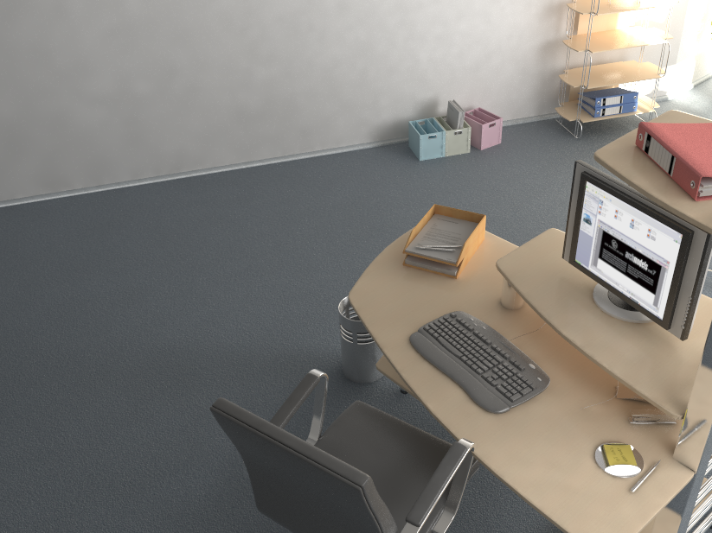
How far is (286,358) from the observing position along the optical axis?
371 cm

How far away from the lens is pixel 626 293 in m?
2.43

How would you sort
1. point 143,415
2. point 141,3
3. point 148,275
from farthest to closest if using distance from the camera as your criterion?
point 141,3, point 148,275, point 143,415

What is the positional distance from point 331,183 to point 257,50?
989mm

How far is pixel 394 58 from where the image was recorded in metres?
5.24

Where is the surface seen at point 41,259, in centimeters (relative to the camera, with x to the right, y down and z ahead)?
(-188, -4, 452)

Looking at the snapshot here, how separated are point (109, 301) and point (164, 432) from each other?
43.3 inches

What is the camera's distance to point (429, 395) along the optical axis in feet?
8.02

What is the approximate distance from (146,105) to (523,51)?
2641 millimetres

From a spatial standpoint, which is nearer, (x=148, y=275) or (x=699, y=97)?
(x=148, y=275)

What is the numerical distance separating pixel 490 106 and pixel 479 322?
3292 mm

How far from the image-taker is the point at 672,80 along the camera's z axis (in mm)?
5919

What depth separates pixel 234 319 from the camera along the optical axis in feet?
13.0

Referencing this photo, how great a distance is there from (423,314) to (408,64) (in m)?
2.96

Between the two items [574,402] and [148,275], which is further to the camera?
[148,275]

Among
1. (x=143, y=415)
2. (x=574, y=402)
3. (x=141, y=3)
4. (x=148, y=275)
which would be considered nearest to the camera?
(x=574, y=402)

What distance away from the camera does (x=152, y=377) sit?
143 inches

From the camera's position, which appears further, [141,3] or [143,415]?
[141,3]

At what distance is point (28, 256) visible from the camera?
4.56m

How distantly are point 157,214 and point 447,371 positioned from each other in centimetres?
294

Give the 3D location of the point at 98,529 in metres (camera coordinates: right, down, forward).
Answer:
(-1.00, 1.02, 2.94)

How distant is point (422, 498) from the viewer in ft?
6.90

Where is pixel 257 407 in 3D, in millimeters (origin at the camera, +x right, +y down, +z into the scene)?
(-445, 636, 3447)
